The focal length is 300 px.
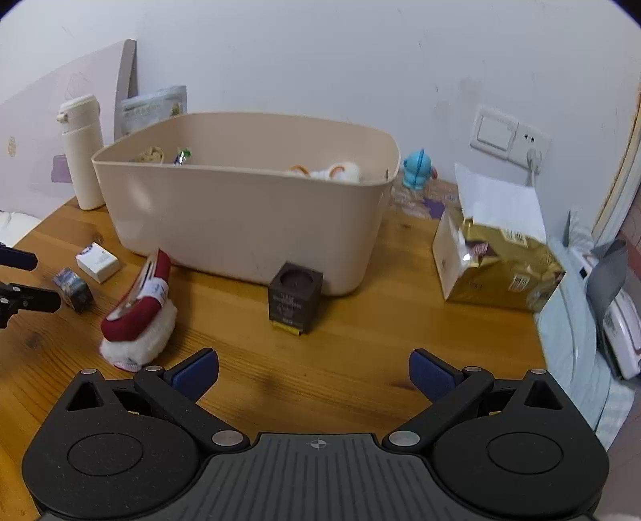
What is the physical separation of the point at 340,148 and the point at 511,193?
8.80 inches

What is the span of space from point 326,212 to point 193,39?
24.07 inches

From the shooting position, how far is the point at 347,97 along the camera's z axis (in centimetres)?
49.7

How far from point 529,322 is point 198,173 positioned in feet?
1.169

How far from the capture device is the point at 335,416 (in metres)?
0.192

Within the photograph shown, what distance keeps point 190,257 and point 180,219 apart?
4.6 centimetres

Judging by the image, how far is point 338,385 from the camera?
21.1 centimetres

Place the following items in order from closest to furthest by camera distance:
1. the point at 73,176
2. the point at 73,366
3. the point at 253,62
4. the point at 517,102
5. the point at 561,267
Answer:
1. the point at 73,366
2. the point at 561,267
3. the point at 73,176
4. the point at 517,102
5. the point at 253,62

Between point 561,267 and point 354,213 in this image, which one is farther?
point 561,267

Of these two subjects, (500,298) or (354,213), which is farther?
(500,298)

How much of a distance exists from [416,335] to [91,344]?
291mm

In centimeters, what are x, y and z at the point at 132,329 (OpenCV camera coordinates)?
(-12.9, 3.3, 17.5)

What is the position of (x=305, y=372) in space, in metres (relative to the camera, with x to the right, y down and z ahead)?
(-0.010, 0.068, 0.216)

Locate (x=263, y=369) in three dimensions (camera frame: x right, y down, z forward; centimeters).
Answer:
(-4.1, 6.5, 21.5)

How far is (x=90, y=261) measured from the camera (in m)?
0.257

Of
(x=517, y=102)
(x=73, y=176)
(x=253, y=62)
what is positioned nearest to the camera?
(x=73, y=176)

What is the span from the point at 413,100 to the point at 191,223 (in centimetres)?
47.7

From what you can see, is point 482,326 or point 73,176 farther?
point 73,176

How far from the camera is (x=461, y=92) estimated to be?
43.3 cm

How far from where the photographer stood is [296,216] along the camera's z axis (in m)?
0.206

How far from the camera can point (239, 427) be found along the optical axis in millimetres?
179

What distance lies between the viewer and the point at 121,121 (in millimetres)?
357

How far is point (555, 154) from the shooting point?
0.439 m
